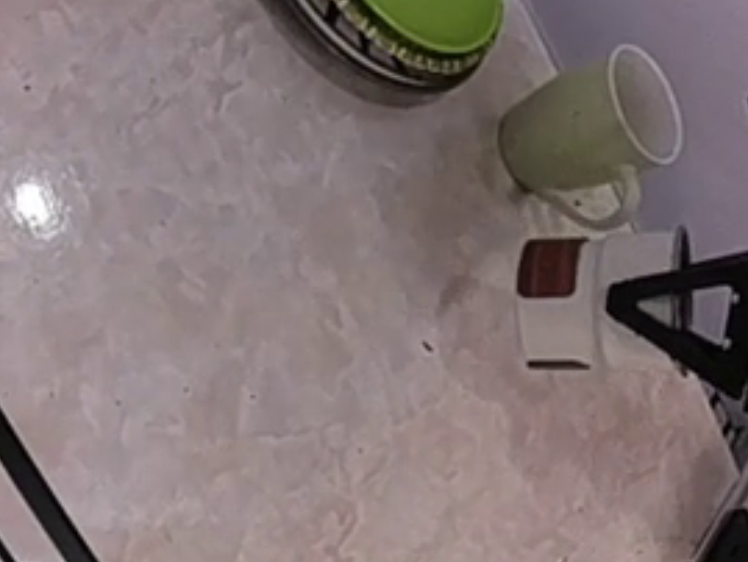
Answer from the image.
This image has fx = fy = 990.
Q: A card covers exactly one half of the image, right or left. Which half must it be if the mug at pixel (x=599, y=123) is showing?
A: Left
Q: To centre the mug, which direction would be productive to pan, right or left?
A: Right
